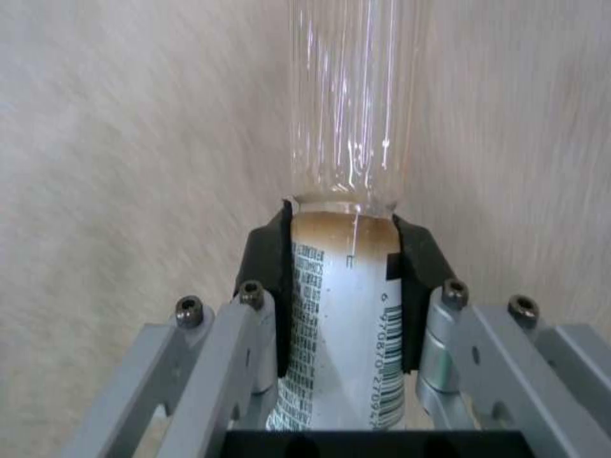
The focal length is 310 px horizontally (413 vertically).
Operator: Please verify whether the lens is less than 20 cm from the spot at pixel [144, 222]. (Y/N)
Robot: N
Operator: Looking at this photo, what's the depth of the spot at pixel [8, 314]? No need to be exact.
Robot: ~40 cm
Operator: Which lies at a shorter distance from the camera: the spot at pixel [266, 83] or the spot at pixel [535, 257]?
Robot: The spot at pixel [535, 257]
